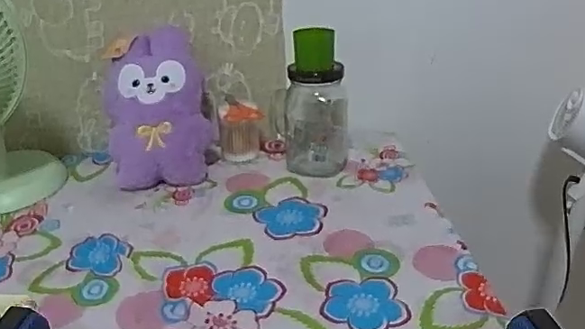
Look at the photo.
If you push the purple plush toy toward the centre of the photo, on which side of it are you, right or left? Left.
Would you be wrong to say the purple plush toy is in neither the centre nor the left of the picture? Yes.
